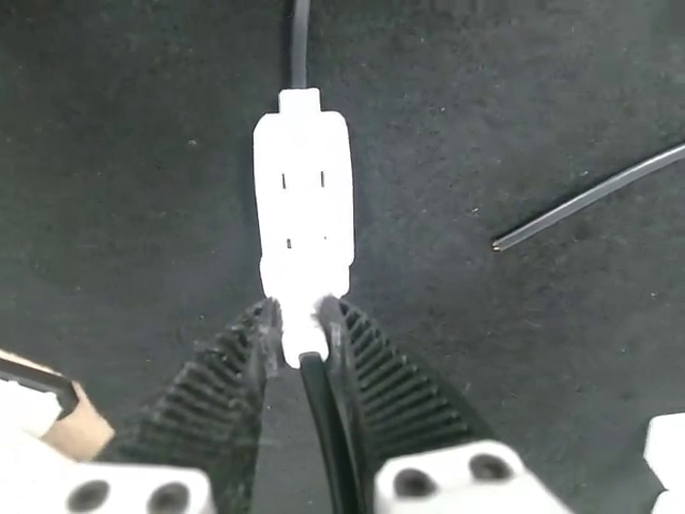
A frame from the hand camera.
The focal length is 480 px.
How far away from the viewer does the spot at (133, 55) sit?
The spot at (133, 55) sits 15.0 centimeters from the camera.

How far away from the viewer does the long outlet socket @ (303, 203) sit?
The long outlet socket @ (303, 203) sits 14.3 centimeters from the camera.

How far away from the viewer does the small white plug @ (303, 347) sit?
The small white plug @ (303, 347) sits 13.0 centimeters from the camera.

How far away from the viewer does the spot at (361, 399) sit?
The spot at (361, 399) sits 9.5 centimeters from the camera.

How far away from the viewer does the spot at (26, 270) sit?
The spot at (26, 270) sits 18.1 centimeters from the camera.

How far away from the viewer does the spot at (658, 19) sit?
The spot at (658, 19) sits 14.9 centimeters from the camera.

